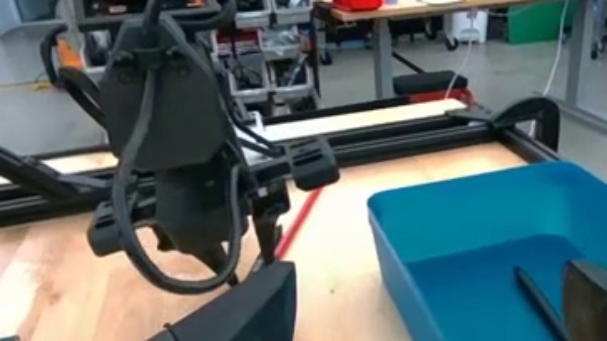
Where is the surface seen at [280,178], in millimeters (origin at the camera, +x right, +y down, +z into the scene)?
(-16, 6, 402)

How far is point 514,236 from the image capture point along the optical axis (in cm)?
45.1

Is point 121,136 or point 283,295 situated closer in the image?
point 283,295

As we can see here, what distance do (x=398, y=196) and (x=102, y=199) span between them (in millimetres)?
341

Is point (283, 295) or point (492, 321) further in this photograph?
point (492, 321)

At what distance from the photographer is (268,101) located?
7.629ft

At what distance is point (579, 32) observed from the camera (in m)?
2.904

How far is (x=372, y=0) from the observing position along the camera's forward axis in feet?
7.349

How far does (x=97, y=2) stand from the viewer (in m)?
0.320

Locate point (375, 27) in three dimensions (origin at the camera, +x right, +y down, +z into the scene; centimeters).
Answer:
(34.4, -67.1, 254.2)

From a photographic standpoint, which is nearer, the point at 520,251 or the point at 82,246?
the point at 520,251

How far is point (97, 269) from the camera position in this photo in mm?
500

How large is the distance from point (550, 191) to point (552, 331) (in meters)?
0.139

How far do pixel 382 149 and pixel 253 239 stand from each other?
0.701ft

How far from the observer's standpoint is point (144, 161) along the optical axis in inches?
11.50

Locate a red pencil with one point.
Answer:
[298,221]

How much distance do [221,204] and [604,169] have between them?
8.154ft

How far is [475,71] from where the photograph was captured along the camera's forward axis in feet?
12.257
